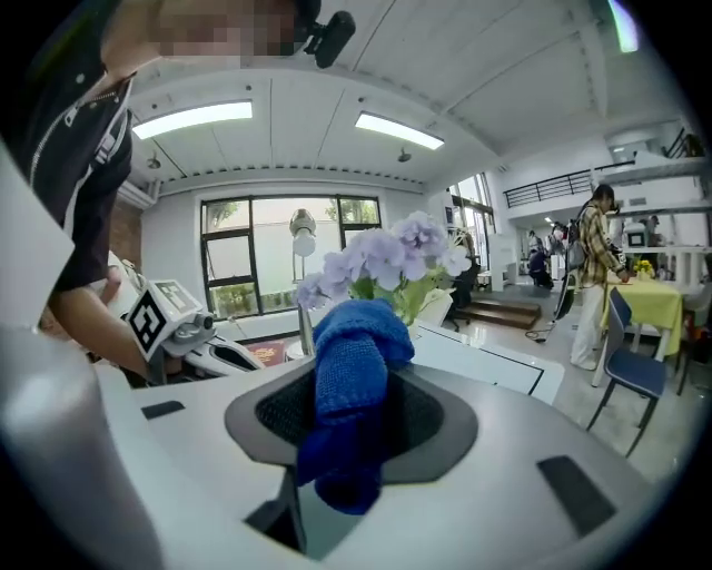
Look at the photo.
Which is closer to the camera if you compare the point at (424,198) and the point at (458,327)? Reply in plain English. -> Checking the point at (424,198) against the point at (458,327), the one with less depth is the point at (458,327).
How far away from the viewer does the point at (383,343) sit? Reply in plain English. -> From the look of it, the point at (383,343) is 0.08 m from the camera.
Find the distance between the point at (494,308) and the camera. Reply in plain English. -> The camera is separated from the point at (494,308) by 2.21 m.
